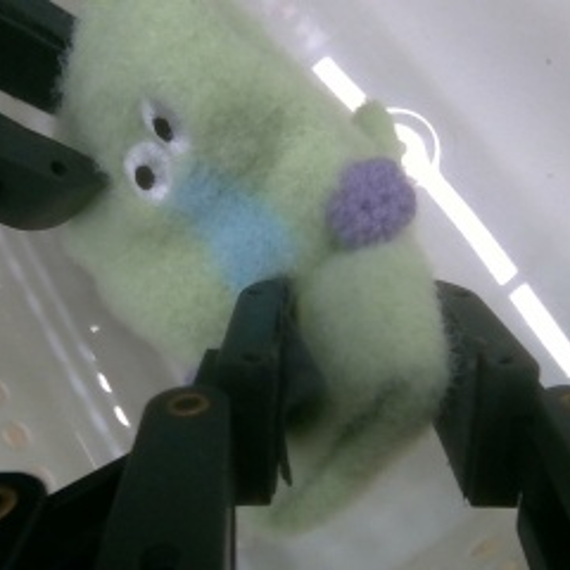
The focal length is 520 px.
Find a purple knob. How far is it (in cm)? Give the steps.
Position in the image: (371, 203)
Endpoints: (326, 212), (414, 190)
Apparent size = √((414 - 326)² + (212 - 190)²) = 91 px
True size ≈ 1.7 cm
Distance = focal length × true size / apparent size = 520 × 1.7 / 91 = 9.7 cm
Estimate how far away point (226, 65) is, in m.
0.094
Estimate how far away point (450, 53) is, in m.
0.161
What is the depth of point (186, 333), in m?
0.113
